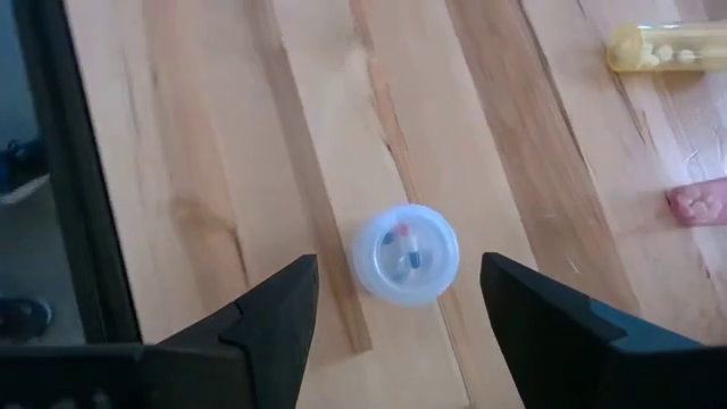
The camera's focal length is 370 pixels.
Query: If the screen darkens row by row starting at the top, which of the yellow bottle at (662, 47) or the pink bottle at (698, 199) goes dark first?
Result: the yellow bottle
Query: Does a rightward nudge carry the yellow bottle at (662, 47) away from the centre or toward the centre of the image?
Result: away from the centre
